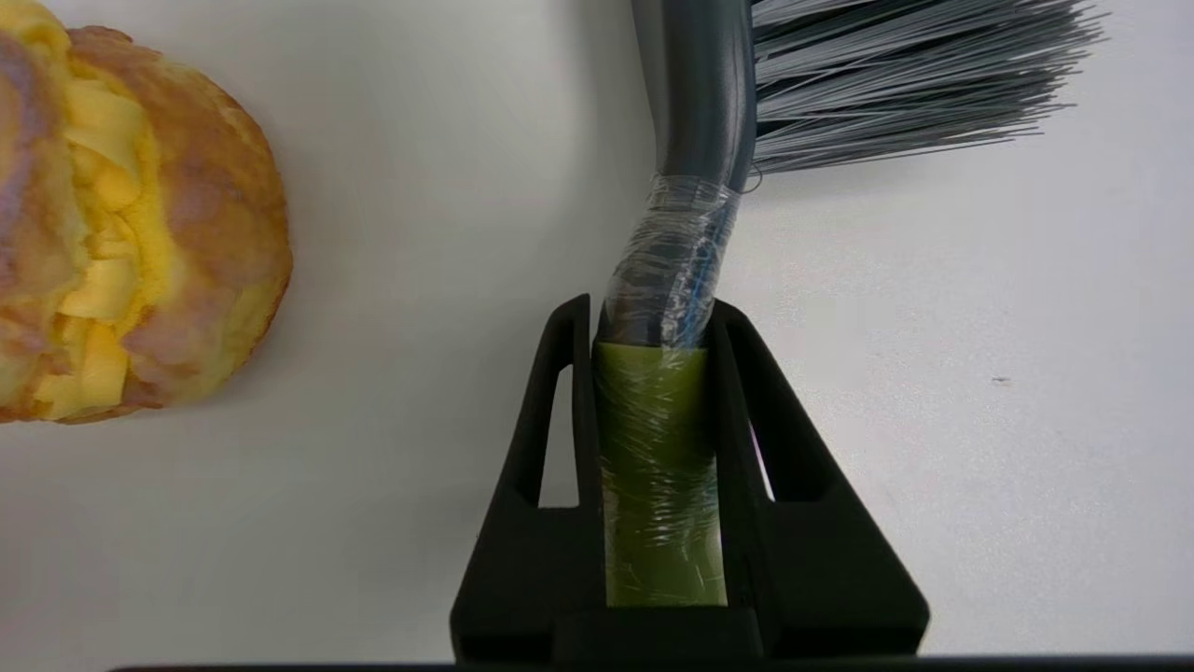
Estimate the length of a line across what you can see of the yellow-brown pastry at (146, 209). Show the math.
Physical size ≈ 6.9 cm
Opposite edges: (146, 47), (146, 409)
Size in pixels = 409 - 47 = 362 px
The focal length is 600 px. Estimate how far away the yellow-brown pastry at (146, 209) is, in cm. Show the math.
Distance from the camera = focal length · physical size / size in pixels = 600 · 6.9 / 362 = 11.4 cm
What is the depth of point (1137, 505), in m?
0.16
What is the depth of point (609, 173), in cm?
14.3
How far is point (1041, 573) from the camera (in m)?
0.16
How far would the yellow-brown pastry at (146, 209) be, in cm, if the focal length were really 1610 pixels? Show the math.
Distance from the camera = focal length · physical size / size in pixels = 1610 · 6.9 / 362 = 30.7 cm
